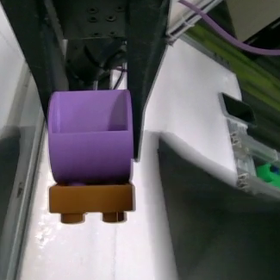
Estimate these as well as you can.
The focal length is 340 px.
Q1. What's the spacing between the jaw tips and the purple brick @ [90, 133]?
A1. The gap is 22 mm.

